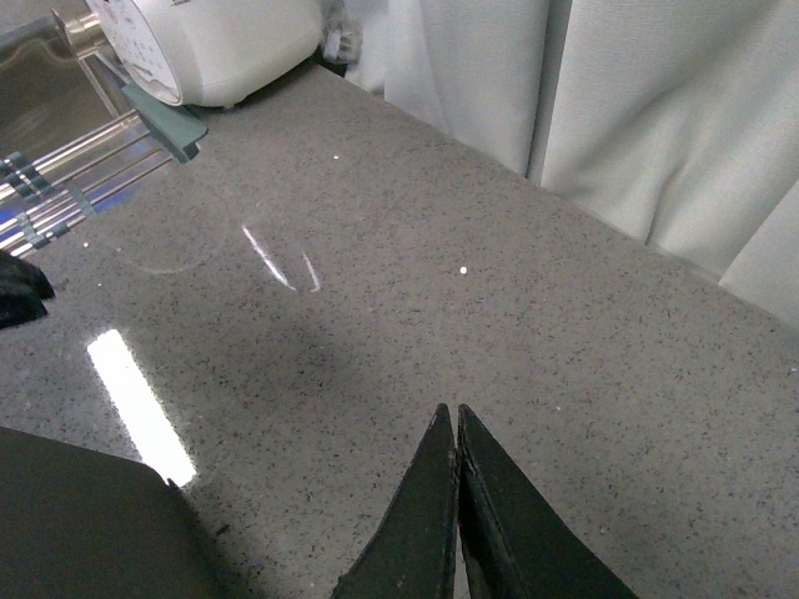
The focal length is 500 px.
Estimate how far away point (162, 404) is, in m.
0.352
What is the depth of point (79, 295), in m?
0.431
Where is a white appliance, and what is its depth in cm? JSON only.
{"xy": [214, 43], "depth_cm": 49.5}
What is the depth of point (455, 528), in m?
0.068
